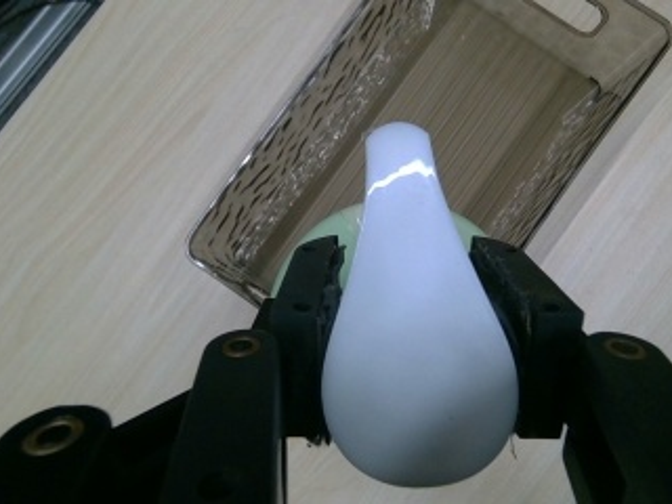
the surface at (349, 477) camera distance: 32.0 centimetres
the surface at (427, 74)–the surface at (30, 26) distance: 108.6 centimetres
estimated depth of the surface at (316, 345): 7.8 centimetres
